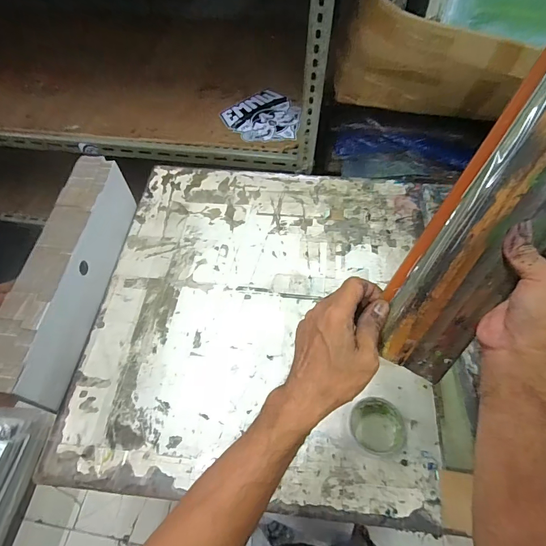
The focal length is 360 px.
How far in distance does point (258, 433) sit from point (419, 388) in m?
0.418

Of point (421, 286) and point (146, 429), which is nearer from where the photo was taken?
point (421, 286)

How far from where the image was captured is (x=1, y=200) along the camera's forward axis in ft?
4.386

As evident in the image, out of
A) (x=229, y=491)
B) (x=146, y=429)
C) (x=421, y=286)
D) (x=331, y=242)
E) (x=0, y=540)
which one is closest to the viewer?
(x=229, y=491)

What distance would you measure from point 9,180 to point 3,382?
1.094 meters

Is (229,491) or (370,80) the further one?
(370,80)

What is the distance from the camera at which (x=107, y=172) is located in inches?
28.98

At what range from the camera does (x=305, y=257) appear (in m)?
0.777

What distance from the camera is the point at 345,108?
1056 millimetres

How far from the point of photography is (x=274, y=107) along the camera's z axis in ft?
3.175

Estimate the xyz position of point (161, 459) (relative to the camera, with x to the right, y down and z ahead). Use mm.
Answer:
(-179, 300, 579)

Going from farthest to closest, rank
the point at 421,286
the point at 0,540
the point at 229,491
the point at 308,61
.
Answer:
the point at 0,540, the point at 308,61, the point at 421,286, the point at 229,491

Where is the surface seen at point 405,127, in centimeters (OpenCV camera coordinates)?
(37.8, -41.3, 103.7)

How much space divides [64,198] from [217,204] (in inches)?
12.37

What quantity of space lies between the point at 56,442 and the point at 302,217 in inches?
24.80

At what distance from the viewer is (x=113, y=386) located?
2.101 ft

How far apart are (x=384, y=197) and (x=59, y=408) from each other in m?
0.782

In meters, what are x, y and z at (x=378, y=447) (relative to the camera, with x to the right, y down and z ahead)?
(0.170, 0.283, 0.579)

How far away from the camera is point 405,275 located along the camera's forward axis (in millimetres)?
333

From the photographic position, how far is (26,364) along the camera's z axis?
0.530 metres

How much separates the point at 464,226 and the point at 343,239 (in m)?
0.488

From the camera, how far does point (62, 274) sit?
1.980ft

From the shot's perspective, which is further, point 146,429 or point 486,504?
point 146,429
